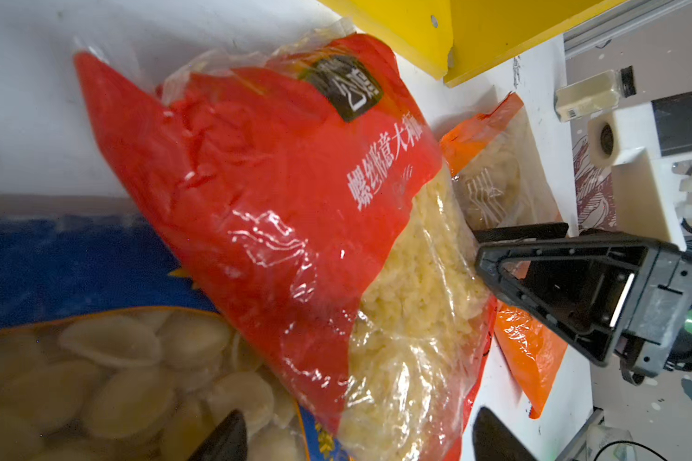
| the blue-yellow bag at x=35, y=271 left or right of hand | left |
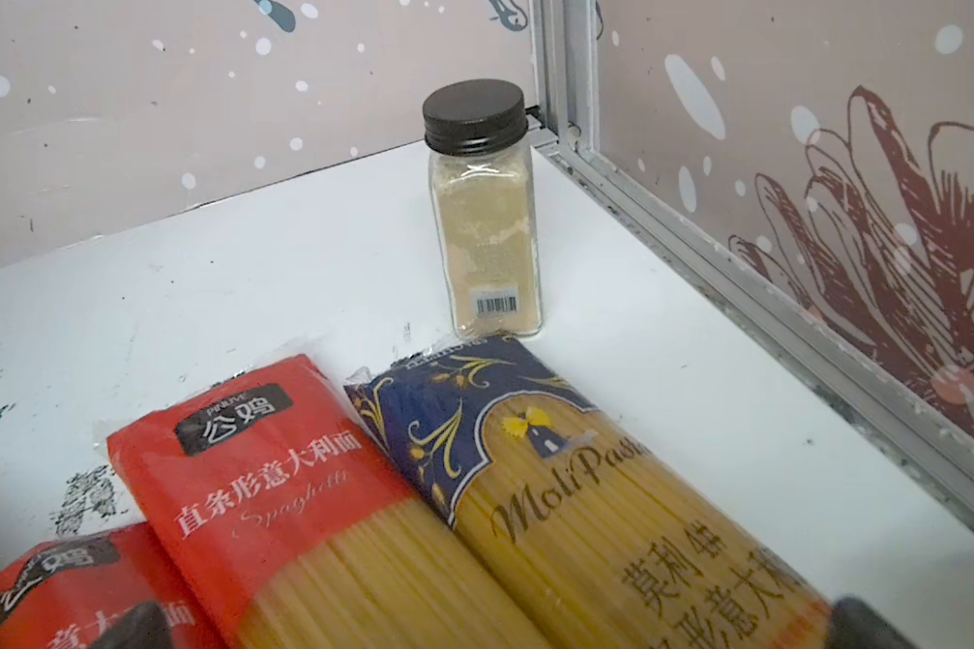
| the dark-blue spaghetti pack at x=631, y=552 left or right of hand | right |
